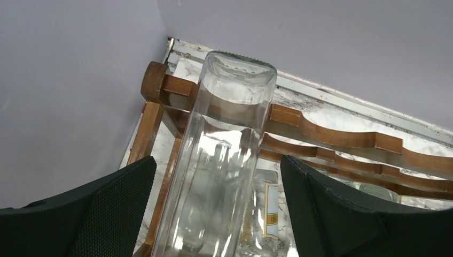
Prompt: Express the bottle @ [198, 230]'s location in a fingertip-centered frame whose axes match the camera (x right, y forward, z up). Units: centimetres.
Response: (-1.3, 0.7, -4.8)

